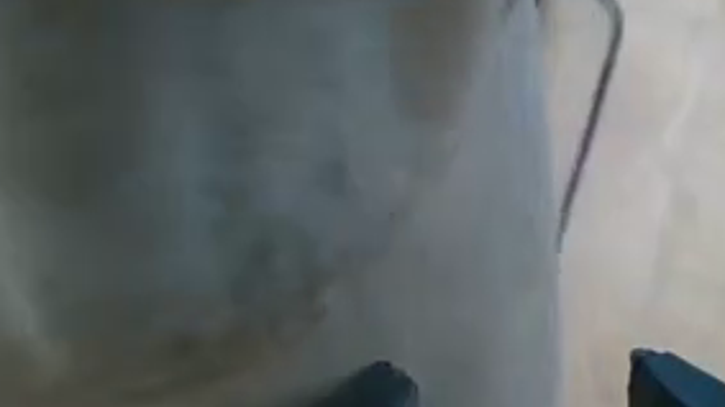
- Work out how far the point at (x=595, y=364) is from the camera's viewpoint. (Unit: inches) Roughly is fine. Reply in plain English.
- In this image, the depth of the point at (x=595, y=364) is roughly 11 inches.
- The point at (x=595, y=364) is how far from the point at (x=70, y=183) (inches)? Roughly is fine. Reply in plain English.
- The point at (x=70, y=183) and the point at (x=595, y=364) sit about 9 inches from each other.
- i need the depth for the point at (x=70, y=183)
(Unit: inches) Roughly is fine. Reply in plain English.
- Seen from the camera, the point at (x=70, y=183) lies at a depth of 4 inches.
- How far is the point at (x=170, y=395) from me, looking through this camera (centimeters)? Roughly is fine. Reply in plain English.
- The distance between the lens and the point at (x=170, y=395) is 10 centimeters.
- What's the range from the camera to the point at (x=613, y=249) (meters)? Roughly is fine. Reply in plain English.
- The camera is separated from the point at (x=613, y=249) by 0.30 meters.
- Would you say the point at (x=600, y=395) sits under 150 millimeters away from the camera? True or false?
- false
